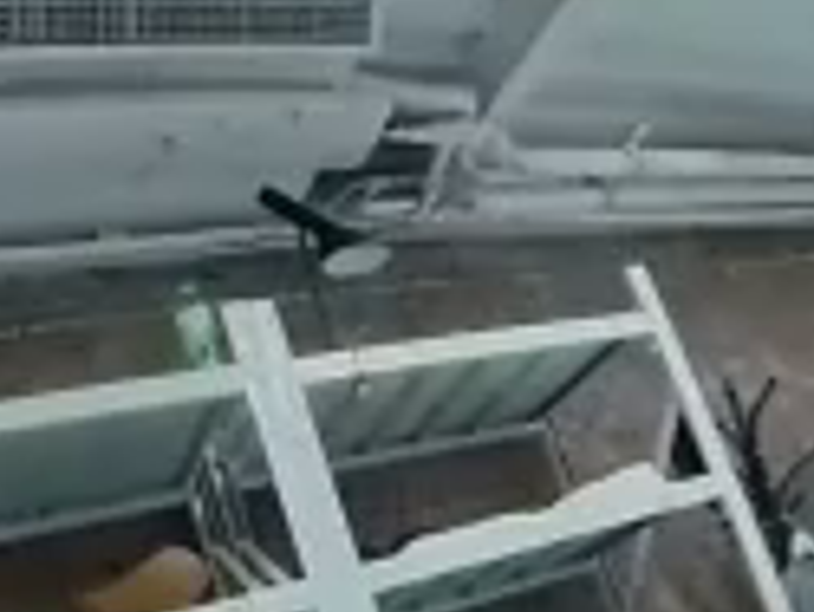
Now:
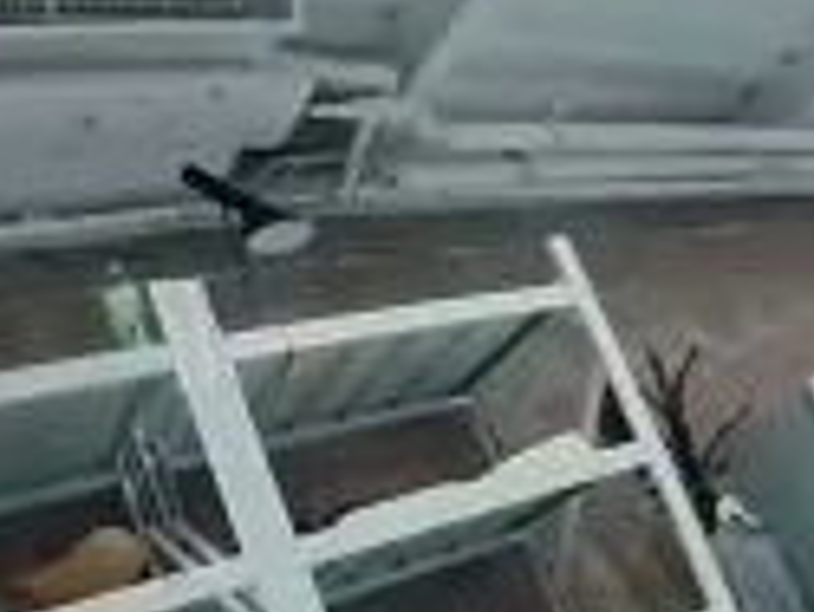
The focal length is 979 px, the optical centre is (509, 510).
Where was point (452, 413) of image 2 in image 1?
[524, 440]
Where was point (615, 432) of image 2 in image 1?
[688, 464]
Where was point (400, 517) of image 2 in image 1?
[467, 545]
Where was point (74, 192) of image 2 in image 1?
[152, 211]
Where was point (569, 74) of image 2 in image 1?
[648, 100]
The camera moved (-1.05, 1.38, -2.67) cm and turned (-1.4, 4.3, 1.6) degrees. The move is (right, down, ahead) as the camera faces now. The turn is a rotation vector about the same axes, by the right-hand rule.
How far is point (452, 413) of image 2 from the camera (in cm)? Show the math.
In image 1: (524, 440)
Lens distortion: small
With the camera's turn undone = (524, 440) rotated by (1.4, -4.3, -1.6) degrees = (448, 416)
Disparity in x = 448 - 452 = -4 px, too small to triangulate
Estimated depth ≈ 278.6 cm
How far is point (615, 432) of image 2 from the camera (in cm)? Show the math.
In image 1: (688, 464)
Lens distortion: small
With the camera's turn undone = (688, 464) rotated by (1.4, -4.3, -1.6) degrees = (612, 437)
Disparity in y = 437 - 432 = 5 px, too small to triangulate
Estimated depth ≈ 243.2 cm
